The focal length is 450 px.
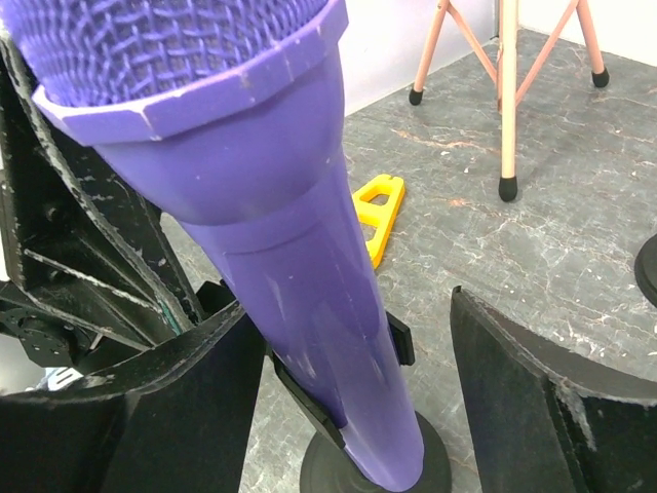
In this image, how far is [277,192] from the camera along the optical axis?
76mm

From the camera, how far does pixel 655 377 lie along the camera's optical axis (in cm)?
31.0

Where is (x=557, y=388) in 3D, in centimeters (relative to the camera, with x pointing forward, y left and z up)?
(6.8, -3.7, -2.3)

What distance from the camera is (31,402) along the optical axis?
0.148ft

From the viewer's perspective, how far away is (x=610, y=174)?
1.504ft

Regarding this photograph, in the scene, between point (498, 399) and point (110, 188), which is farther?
point (110, 188)

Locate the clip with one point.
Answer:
(396,340)

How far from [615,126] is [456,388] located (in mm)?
390

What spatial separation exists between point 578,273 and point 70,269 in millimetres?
391

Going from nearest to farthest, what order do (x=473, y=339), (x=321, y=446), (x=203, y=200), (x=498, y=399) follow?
(x=203, y=200) → (x=498, y=399) → (x=473, y=339) → (x=321, y=446)

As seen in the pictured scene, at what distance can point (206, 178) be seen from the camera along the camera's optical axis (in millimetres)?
68

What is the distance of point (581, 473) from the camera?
0.060 meters

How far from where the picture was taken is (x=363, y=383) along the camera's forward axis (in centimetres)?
12.5

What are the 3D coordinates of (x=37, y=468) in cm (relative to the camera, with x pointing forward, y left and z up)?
(5.1, 3.2, -2.5)

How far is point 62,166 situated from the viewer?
123 millimetres

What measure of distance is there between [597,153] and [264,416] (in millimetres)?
454

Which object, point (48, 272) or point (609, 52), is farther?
point (609, 52)

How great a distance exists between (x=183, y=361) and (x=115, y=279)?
83mm
